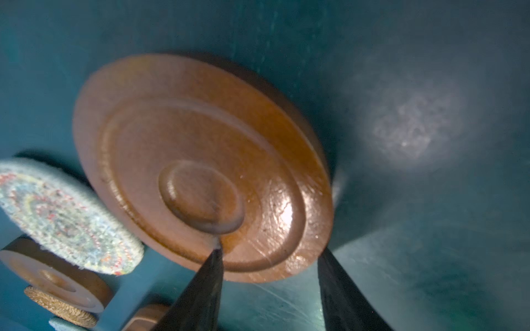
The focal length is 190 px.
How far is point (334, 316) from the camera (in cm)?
7.6
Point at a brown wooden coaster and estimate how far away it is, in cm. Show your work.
Pixel: (203, 161)
Edges: (74, 118), (332, 217)
Size in the image = sqrt((332 - 74)**2 + (217 - 118)**2) = 276 px
Real size ~ 10.5 cm
Distance from the camera = focal length * real size / size in the image = 190 * 10.5 / 276 = 7.2 cm
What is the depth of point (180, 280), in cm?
14.6
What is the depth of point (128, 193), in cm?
8.9
